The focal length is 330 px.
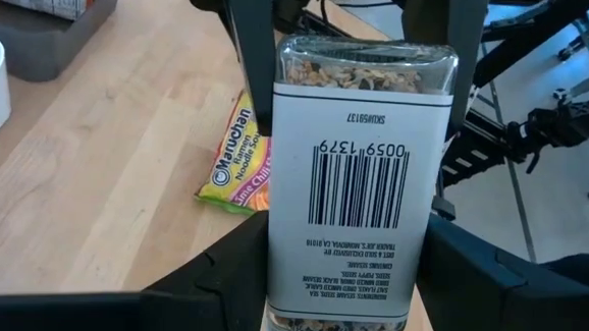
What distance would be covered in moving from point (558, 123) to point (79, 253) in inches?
33.06

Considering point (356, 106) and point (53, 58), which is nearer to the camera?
point (356, 106)

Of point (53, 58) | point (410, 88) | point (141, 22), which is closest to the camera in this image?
point (410, 88)

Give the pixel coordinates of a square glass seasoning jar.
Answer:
(349, 169)

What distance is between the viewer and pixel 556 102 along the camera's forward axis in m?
3.287

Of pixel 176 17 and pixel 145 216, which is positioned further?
pixel 176 17

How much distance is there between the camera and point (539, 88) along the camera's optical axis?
326.8 centimetres

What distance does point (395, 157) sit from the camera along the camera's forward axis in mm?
74

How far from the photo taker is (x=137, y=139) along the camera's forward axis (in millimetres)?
382

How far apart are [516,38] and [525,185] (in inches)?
92.17

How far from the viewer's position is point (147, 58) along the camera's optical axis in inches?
17.18

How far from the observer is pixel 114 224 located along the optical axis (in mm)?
332

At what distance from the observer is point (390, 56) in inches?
2.69

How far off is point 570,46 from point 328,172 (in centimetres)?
529.2

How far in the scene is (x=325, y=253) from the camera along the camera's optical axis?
0.270ft

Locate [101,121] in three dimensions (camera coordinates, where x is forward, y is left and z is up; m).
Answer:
(0.372, 0.215, 0.049)

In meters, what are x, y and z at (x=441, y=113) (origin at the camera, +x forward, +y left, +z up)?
(0.070, -0.032, 0.011)

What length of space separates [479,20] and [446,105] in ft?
0.104
